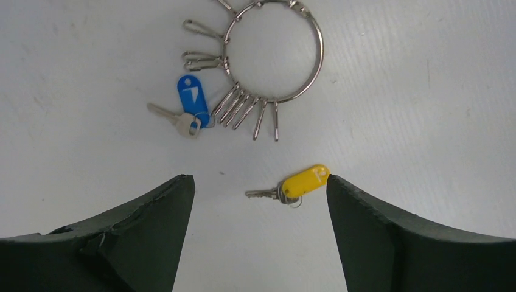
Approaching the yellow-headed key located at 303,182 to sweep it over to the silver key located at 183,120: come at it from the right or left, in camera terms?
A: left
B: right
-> B
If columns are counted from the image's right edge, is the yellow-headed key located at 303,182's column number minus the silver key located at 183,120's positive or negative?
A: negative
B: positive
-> A
